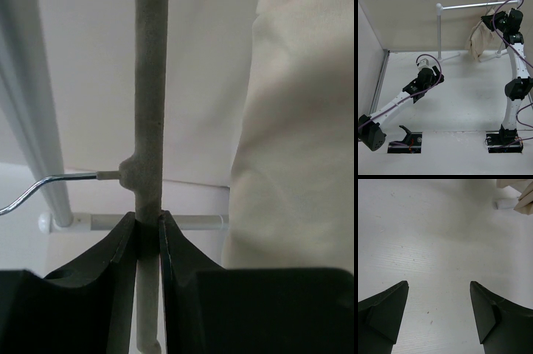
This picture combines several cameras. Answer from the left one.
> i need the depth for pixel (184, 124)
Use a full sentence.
The distance between the lens and pixel (184, 124) is 50.5 cm.
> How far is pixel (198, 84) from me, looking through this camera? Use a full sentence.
Pixel (198, 84) sits 37.6 cm from the camera.
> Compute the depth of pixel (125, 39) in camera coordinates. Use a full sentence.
Pixel (125, 39) appears at a camera distance of 30.2 cm.
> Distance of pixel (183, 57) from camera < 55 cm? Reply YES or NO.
YES.
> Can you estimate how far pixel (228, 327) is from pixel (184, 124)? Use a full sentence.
A straight line from pixel (184, 124) to pixel (228, 327) would be 48.6 cm long.
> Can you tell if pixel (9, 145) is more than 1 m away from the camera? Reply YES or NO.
NO.
